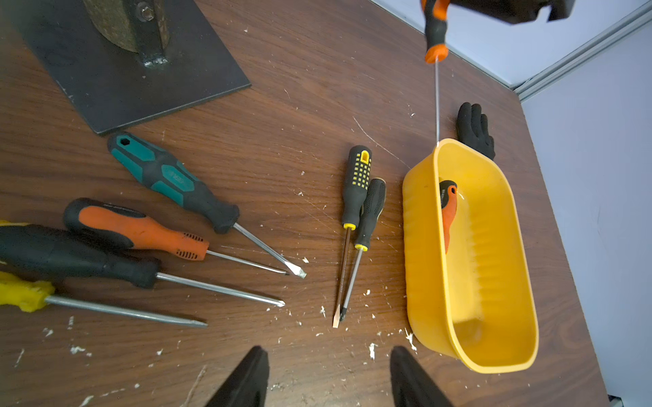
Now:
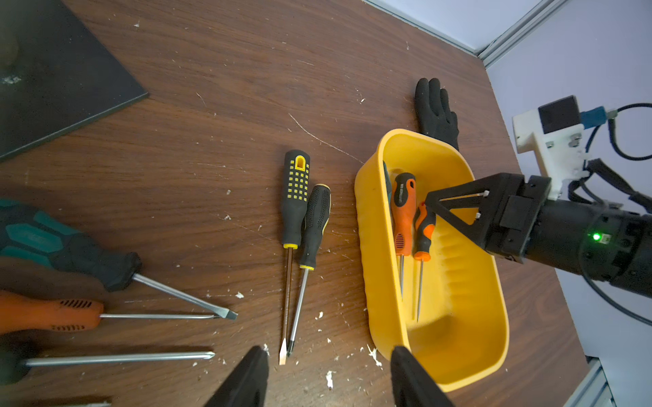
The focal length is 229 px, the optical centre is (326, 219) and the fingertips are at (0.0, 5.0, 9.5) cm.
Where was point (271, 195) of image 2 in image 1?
[335, 182]
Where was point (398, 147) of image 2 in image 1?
[448, 155]
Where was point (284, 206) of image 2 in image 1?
[348, 191]
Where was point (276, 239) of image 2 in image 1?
[337, 220]
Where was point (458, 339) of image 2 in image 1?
[487, 339]
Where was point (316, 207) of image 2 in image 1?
[374, 196]
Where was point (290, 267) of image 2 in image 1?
[347, 245]
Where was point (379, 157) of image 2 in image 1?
[434, 159]
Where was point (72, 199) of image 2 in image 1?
[191, 157]
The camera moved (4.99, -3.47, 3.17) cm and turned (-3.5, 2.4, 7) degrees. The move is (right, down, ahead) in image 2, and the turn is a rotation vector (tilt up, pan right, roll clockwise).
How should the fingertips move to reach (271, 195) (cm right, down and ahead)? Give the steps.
Match in image 1: (335, 182)
Lens distortion: small
Corrected for the turn = (335, 182) rotated by (3.5, -2.4, -7) degrees = (320, 167)
Disparity in x = 320 - 271 = 49 px
Pixels from centre = 320 - 326 = -6 px
Depth = (focal length × move right - pixels from centre × move ahead) / disparity = (229 × 4.99 - (-6) × 3.17) / 49 = (1142.71 - (-19.02)) / 49 = 1161.73 / 49 = 23.7 cm
Right of the camera ≈ -5.7 cm
Down from the camera ≈ -2.3 cm
Offset = (right, down, depth) - fingertips = (-5.7, -2.3, 23.7) - (0.0, 5.0, 9.5) = (-5.7, -7.3, 14.2) cm
If I closed now, would that point be between the fingertips? no
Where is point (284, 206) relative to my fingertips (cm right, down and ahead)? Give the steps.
Match in image 1: (348, 191)
Lens distortion: small
Corrected for the turn = (348, 191) rotated by (3.5, -2.4, -7) degrees = (334, 175)
Disparity in x = 334 - 284 = 50 px
Pixels from centre = 334 - 326 = 8 px
Depth = (focal length × move right - pixels from centre × move ahead) / disparity = (229 × 4.99 - 8 × 3.17) / 50 = (1142.71 - 25.36) / 50 = 1117.35 / 50 = 22.3 cm
Right of the camera = (x - centre x) × depth / focal length = (284 - 326) × 22.3 / 229 = -4.1 cm
Down from the camera = (y - centre y) × depth / focal length = (206 - 219) × 22.3 / 229 = -1.3 cm
Offset = (right, down, depth) - fingertips = (-4.1, -1.3, 22.3) - (0.0, 5.0, 9.5) = (-4.1, -6.3, 12.8) cm
If I closed now, would that point be between the fingertips? no
